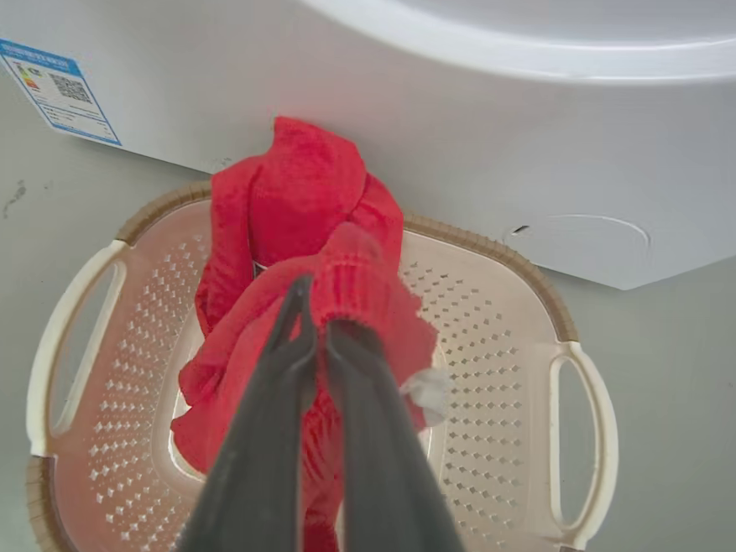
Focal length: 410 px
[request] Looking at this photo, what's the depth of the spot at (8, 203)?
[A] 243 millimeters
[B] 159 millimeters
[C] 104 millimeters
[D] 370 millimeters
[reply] D
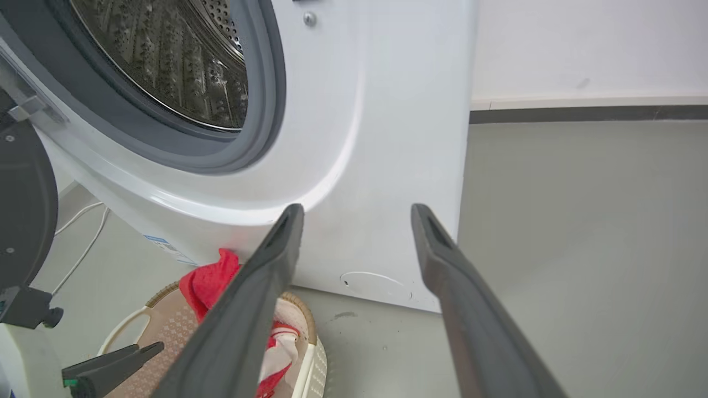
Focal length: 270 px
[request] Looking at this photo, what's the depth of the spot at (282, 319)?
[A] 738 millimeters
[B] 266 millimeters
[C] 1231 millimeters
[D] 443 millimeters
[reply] D
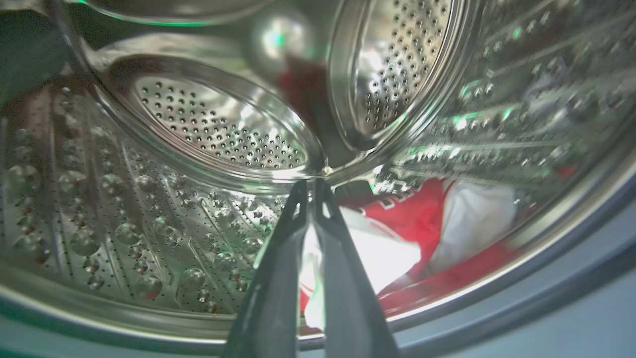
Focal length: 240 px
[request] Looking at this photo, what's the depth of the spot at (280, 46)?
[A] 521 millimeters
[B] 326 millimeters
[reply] B
